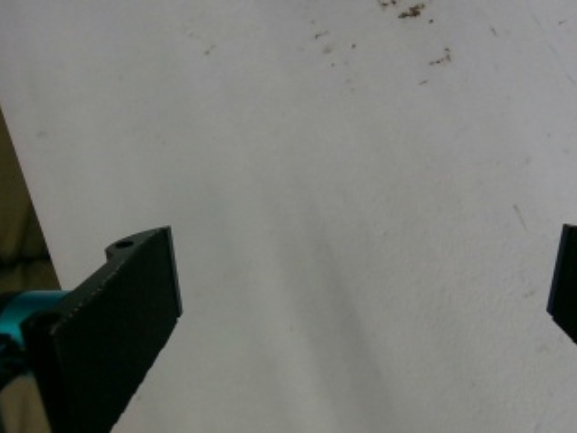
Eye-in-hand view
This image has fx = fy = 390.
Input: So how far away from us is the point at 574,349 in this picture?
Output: 182 millimeters.
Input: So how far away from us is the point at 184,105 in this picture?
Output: 220 millimeters.
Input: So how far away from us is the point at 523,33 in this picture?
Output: 208 millimeters.
